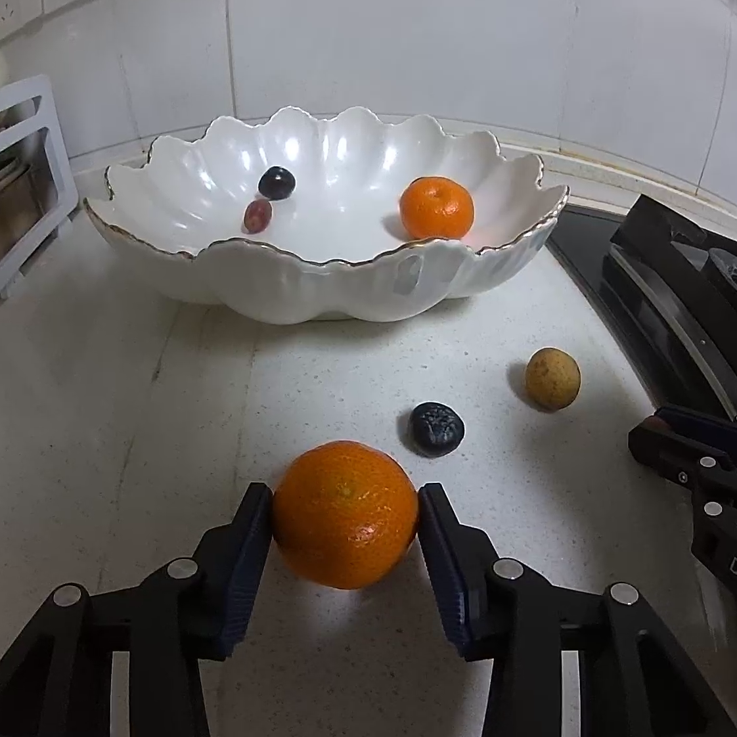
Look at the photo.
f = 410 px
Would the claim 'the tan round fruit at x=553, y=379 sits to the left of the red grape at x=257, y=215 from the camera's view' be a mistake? yes
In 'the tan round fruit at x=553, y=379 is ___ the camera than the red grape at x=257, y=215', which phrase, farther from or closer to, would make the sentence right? closer to
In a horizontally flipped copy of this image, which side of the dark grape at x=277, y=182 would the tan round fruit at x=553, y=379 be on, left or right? left
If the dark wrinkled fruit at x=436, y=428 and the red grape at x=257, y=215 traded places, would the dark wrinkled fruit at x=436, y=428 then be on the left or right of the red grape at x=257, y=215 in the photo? left
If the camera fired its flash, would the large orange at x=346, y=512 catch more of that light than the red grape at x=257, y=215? yes
